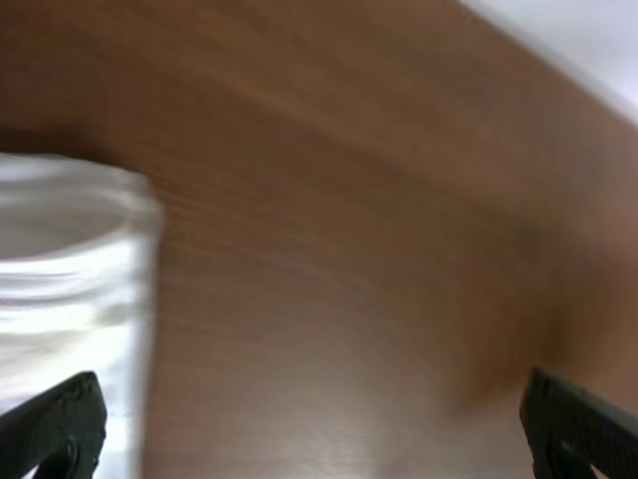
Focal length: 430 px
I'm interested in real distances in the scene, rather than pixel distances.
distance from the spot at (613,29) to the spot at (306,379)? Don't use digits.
thirty-seven centimetres
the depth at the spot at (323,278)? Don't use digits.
thirty-one centimetres
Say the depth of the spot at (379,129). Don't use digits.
thirty-two centimetres
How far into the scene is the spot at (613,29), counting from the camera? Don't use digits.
thirty-five centimetres
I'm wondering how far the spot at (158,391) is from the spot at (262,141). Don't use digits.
seventeen centimetres
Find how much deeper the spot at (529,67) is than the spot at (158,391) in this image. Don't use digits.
twelve centimetres
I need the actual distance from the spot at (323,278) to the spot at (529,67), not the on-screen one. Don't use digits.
twenty-seven centimetres
